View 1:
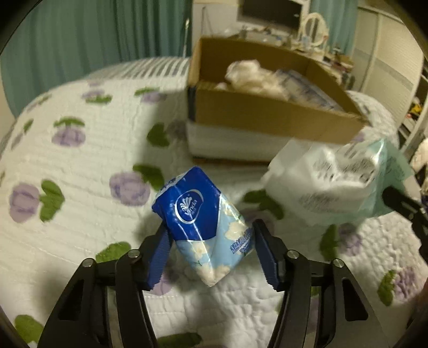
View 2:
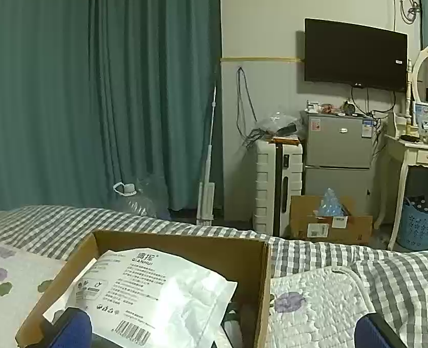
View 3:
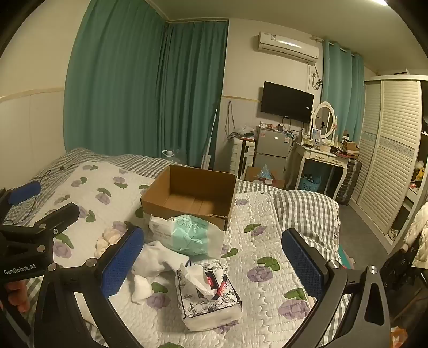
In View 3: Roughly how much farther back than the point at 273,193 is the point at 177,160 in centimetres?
around 130.2 cm
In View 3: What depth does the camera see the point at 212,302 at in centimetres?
around 18.5 cm
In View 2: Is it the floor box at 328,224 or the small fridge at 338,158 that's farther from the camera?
the small fridge
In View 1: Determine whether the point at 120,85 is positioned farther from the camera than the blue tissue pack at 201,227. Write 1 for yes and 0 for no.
1
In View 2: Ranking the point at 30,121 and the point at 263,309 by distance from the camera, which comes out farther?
the point at 30,121
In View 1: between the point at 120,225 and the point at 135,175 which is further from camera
the point at 135,175
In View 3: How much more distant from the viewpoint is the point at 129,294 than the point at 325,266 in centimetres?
around 17.7 cm
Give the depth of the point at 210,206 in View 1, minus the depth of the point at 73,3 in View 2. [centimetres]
-167.4 cm
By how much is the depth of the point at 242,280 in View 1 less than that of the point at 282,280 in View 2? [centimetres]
29.9 cm
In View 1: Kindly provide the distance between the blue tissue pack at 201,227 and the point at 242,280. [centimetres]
around 7.7 cm
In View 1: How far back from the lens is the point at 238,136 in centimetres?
around 17.2 cm
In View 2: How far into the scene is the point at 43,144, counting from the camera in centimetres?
around 161.1 cm
